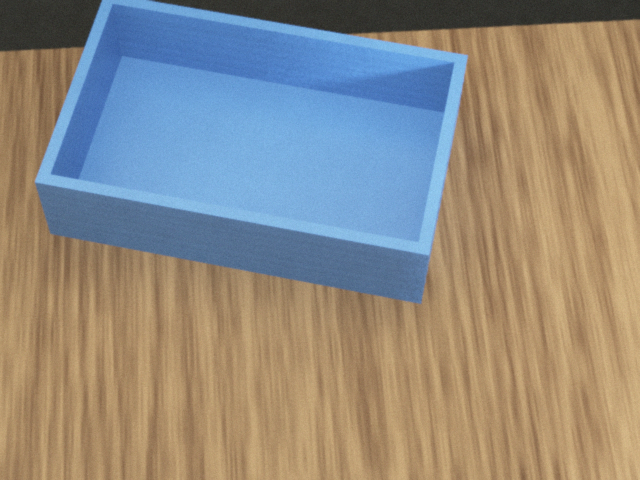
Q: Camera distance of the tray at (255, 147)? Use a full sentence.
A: Relative to the camera, the tray at (255, 147) sits at a depth of 18.2 inches.
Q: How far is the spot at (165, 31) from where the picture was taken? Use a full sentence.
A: Judging by eye, the spot at (165, 31) is 18.3 inches from the camera.
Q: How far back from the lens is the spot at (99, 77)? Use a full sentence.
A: The estimated depth of the spot at (99, 77) from the camera is 18.0 inches.
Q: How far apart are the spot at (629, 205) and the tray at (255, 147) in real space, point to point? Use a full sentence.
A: From the spot at (629, 205) to the tray at (255, 147) it is 4.9 inches.
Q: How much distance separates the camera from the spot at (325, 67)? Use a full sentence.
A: The spot at (325, 67) has a depth from the camera of 18.2 inches.
